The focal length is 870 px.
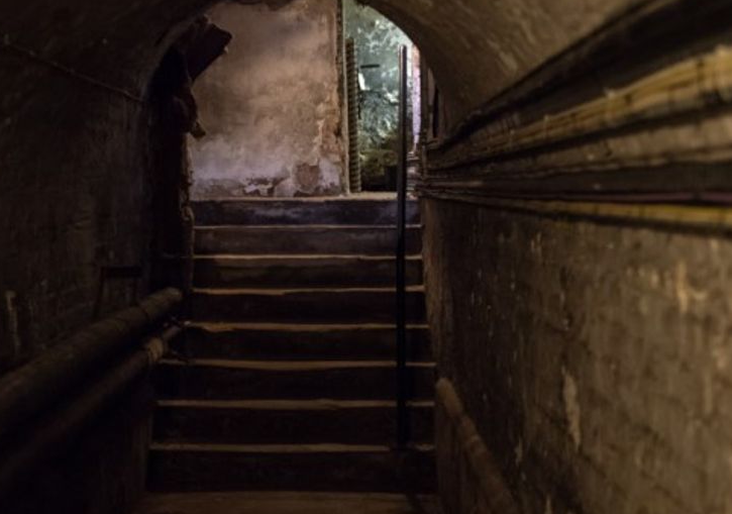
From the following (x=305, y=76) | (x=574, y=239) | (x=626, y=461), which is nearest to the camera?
(x=626, y=461)

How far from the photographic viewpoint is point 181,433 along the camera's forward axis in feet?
19.5

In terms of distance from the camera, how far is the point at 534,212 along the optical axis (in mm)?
2702

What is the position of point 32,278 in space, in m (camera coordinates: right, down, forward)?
(-1.45, 0.09, 3.81)

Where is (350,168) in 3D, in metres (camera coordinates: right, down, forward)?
(-0.19, -1.11, 10.86)

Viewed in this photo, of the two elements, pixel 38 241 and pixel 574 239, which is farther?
pixel 38 241

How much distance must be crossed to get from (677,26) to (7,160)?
9.14ft

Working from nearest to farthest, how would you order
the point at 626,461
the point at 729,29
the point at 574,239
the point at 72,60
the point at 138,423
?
the point at 729,29, the point at 626,461, the point at 574,239, the point at 72,60, the point at 138,423

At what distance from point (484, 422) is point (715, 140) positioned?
279cm

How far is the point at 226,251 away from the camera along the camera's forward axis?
23.8 feet

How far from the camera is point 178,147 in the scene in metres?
6.23

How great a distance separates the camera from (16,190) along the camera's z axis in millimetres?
3551

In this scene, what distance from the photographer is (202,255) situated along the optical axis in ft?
23.2

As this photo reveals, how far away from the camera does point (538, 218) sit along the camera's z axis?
8.85 ft

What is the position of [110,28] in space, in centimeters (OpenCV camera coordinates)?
(-116, -103, 395)

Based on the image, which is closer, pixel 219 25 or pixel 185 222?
pixel 185 222

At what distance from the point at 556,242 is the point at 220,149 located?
7.70m

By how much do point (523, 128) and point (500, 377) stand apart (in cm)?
120

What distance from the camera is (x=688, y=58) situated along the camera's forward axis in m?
1.39

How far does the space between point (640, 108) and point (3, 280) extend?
276 centimetres

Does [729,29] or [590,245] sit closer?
[729,29]

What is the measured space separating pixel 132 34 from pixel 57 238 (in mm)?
1084

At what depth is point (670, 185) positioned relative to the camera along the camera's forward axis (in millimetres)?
1511
